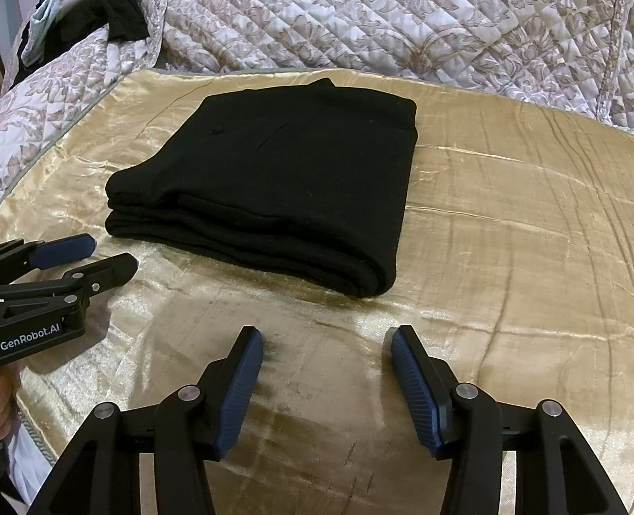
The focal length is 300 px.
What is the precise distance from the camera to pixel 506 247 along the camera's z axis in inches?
5.47

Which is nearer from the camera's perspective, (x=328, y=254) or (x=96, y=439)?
(x=96, y=439)

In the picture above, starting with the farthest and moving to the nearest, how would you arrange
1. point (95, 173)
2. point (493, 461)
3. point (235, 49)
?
point (235, 49)
point (95, 173)
point (493, 461)

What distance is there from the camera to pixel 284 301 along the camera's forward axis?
0.134 meters

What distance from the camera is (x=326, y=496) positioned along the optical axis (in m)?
0.080

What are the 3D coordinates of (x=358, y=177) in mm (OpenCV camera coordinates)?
(21, -41, 151)

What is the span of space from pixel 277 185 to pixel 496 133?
20.7cm

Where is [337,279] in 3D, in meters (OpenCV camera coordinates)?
(0.009, 0.010, 0.128)

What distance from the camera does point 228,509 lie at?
0.077m

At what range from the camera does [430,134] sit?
0.728 ft

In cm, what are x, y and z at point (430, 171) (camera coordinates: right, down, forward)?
(7.6, -5.8, 18.7)

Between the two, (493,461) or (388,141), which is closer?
(493,461)

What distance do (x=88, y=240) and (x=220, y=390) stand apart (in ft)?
0.619

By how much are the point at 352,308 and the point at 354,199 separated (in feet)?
0.164

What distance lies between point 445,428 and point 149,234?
18.5cm

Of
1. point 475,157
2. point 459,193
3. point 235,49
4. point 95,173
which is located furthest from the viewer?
point 235,49

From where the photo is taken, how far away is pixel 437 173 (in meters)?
0.185

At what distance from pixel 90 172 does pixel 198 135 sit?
18.3 cm

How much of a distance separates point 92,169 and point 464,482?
401 mm

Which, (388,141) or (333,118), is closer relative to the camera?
(388,141)

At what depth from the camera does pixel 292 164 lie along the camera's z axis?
0.153 meters

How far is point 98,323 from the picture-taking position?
0.138 m

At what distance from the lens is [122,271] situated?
0.150 metres
